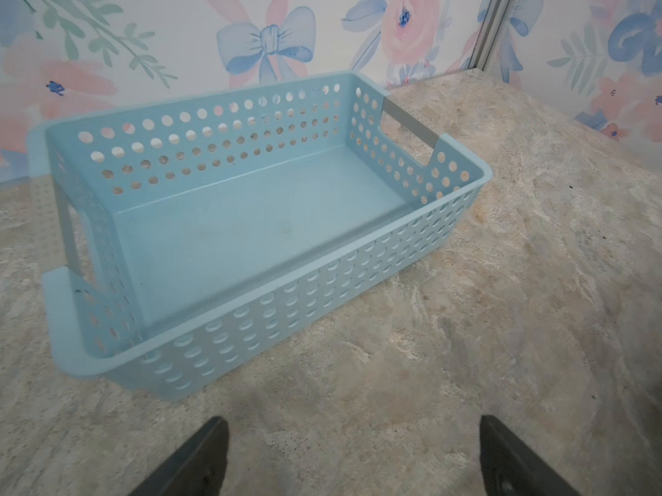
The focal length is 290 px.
1. the depth at the light-blue perforated basket? Answer in a sentence.
The image puts the light-blue perforated basket at a depth of 210 mm.
2. Would you mind estimating how wide the light-blue perforated basket is? Answer in a sentence.
To fit around the light-blue perforated basket, the fingers should spread 288 mm.
